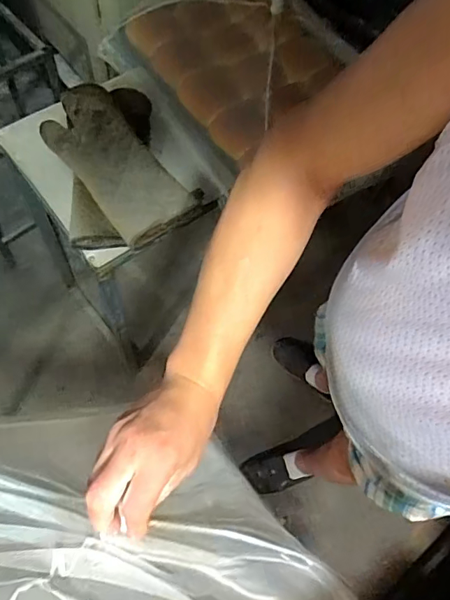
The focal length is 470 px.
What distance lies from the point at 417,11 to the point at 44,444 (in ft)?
2.02

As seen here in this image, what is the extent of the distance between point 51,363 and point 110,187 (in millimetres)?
898

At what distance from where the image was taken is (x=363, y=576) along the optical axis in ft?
4.49

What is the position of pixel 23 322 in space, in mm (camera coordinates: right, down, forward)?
(-726, 79, 1691)

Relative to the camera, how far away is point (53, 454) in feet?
1.95

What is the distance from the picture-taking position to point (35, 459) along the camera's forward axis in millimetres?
581

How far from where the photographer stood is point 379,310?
0.42m

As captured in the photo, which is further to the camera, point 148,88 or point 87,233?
point 148,88

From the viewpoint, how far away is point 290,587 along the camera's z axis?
0.51 m

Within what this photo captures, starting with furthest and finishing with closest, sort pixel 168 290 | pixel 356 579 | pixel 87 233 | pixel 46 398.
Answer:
pixel 168 290 → pixel 46 398 → pixel 356 579 → pixel 87 233

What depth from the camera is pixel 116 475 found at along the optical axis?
0.38 metres

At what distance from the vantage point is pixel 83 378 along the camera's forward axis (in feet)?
5.00

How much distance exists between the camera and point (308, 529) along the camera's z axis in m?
1.43

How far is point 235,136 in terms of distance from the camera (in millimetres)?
1054

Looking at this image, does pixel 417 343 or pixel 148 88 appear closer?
pixel 417 343

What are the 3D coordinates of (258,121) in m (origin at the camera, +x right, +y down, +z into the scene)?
(0.077, -0.406, 1.069)

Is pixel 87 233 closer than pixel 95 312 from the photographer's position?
Yes

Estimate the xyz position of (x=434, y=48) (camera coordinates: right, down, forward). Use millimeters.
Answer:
(135, -162, 304)

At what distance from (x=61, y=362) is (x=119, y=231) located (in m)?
0.83

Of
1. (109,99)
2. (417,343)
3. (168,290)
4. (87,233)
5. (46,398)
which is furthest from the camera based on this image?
(168,290)

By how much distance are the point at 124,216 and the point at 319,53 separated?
68.0cm

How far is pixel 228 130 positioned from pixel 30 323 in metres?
1.07

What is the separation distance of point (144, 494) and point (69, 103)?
89.0cm
